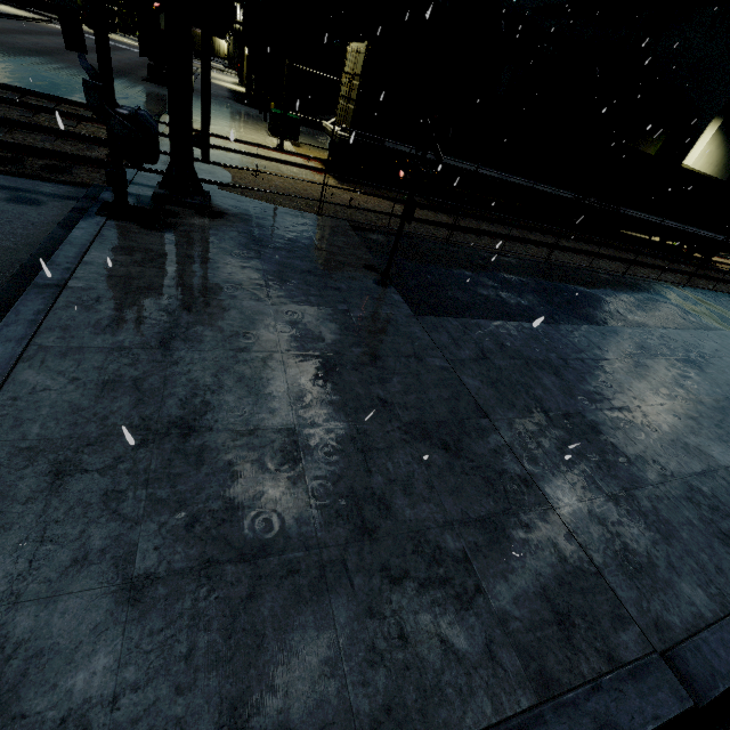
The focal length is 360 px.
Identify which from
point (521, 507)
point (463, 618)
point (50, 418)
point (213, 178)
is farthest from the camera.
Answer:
point (213, 178)

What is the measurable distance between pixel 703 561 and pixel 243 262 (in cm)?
724

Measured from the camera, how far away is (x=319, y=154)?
59.9 ft

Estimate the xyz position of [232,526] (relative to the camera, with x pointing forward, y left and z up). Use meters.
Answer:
(2.80, 1.02, -1.24)

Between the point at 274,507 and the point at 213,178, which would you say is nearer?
the point at 274,507

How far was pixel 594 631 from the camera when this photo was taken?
2.90 metres

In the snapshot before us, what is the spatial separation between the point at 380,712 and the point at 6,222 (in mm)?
8153

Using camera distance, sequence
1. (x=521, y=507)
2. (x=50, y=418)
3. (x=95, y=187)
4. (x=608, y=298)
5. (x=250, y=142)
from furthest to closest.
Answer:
(x=250, y=142), (x=608, y=298), (x=95, y=187), (x=521, y=507), (x=50, y=418)

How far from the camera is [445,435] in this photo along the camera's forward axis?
4.24 m

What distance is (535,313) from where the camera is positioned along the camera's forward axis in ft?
30.5

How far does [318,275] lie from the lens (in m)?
6.75

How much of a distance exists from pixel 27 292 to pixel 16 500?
2869 millimetres

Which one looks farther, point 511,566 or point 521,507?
point 521,507

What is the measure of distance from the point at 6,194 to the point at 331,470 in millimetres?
8038

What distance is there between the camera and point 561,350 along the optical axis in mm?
6945

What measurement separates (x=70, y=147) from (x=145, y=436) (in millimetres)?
10086

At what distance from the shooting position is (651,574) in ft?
11.4

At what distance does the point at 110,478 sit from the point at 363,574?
82.5 inches

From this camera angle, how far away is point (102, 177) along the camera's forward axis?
813cm

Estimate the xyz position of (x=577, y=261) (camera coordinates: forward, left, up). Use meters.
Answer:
(13.86, -8.08, 3.92)

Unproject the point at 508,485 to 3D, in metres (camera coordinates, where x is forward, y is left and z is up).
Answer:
(3.88, -1.52, -1.28)

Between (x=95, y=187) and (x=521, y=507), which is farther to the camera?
(x=95, y=187)

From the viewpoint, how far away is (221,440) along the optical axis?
133 inches
